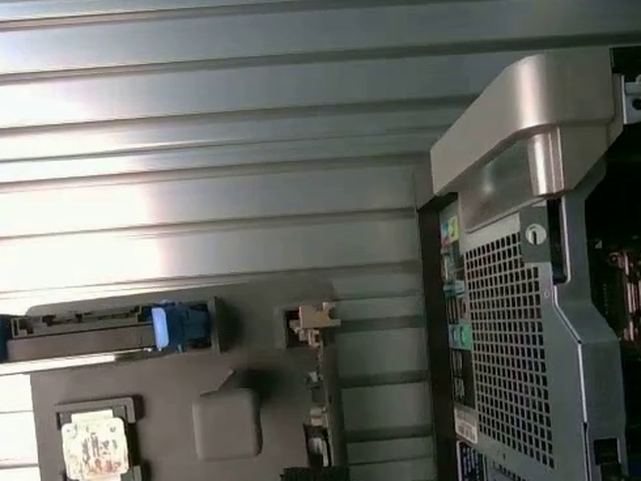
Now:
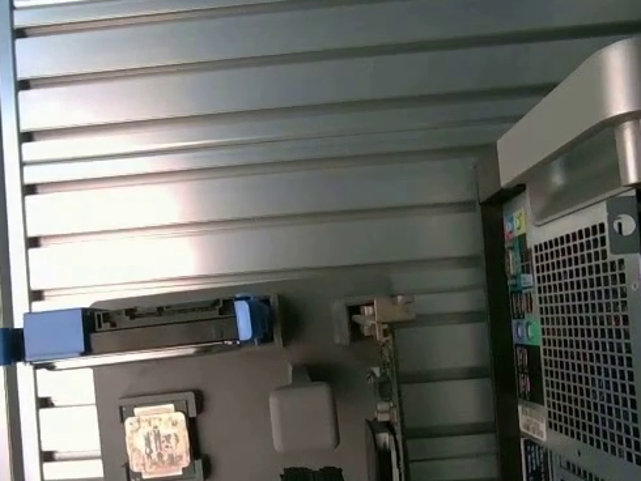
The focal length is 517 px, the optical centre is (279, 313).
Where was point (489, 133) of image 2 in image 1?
[427, 142]
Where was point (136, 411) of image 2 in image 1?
[74, 417]
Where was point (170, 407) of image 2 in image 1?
[108, 412]
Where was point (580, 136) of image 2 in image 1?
[496, 147]
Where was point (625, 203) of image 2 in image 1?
[537, 213]
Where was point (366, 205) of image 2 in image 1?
[308, 211]
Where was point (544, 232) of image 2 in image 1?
[474, 239]
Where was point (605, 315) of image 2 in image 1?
[523, 322]
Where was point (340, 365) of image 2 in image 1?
[281, 369]
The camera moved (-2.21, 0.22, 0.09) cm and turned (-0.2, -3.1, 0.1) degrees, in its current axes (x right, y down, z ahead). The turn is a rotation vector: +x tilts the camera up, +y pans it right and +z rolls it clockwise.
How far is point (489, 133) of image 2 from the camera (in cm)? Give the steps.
In image 1: (427, 142)
Lens distortion: small
Corrected for the turn = (427, 142) rotated by (0.2, 3.1, -0.1) degrees = (458, 137)
Shift in x = 458 - 489 = -31 px
Pixels from centre = 458 - 279 = 179 px
Depth = (focal length · move right - pixels from centre · move ahead) / shift = (517 · (-2.21) - 179 · 0.09) / (-31) = (-1142.57 - 16.11) / (-31) = -1158.68 / (-31) = 37.4 cm
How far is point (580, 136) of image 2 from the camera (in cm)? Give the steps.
In image 1: (496, 147)
Lens distortion: small
Corrected for the turn = (496, 147) rotated by (0.2, 3.1, -0.1) degrees = (530, 140)
Shift in x = 530 - 580 = -50 px
Pixels from centre = 530 - 279 = 251 px
Depth = (focal length · move right - pixels from centre · move ahead) / shift = (517 · (-2.21) - 251 · 0.09) / (-50) = (-1142.57 - 22.59) / (-50) = -1165.16 / (-50) = 23.3 cm
